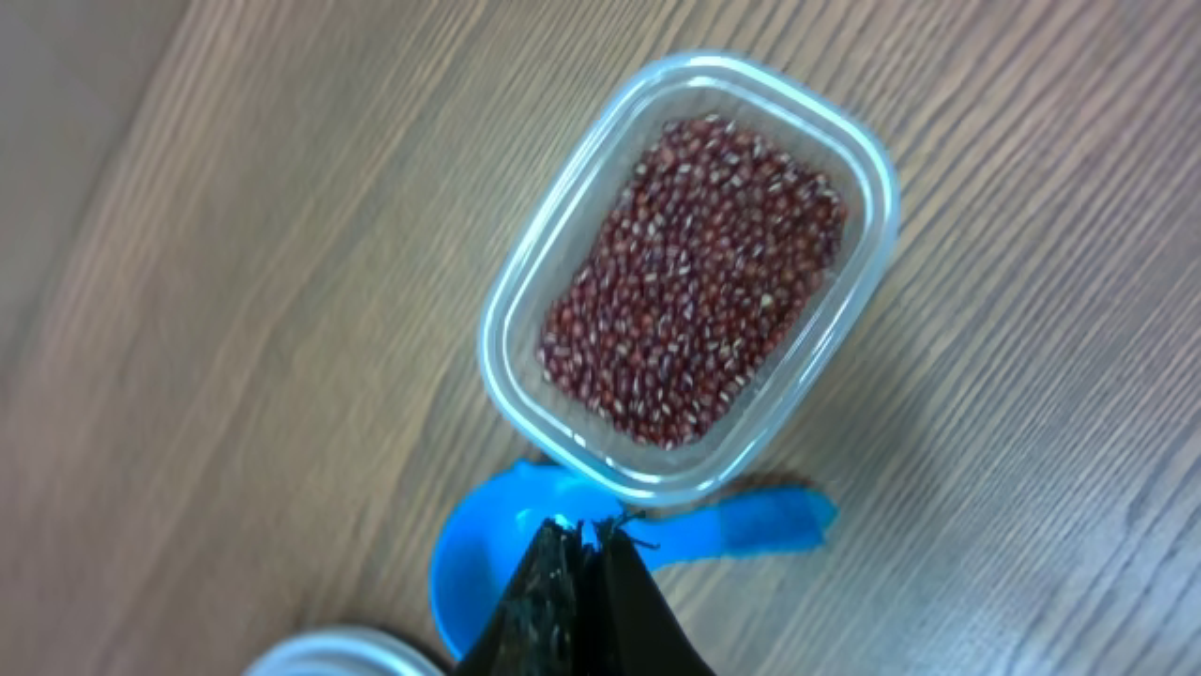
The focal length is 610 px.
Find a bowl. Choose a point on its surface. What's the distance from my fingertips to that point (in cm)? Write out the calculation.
Where the fingertips would meet: at (594, 559), depth ~ 9.5 cm
Bowl: at (699, 83), depth ~ 22.4 cm
Ahead = object depth - fingertip depth = 22.4 - 9.5 = 12.9 cm
Right of the fingertips ~ 3.9 cm
Down from the fingertips ~ -12.8 cm
Straight-line distance = sqrt(ahead**2 + right**2 + down**2) = sqrt(12.9**2 + 3.9**2 + (-12.8)**2) = 18.6 cm
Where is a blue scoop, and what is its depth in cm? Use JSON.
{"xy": [770, 522], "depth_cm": 27.8}
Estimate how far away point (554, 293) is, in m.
0.26
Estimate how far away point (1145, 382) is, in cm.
25.0
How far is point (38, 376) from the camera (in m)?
0.37
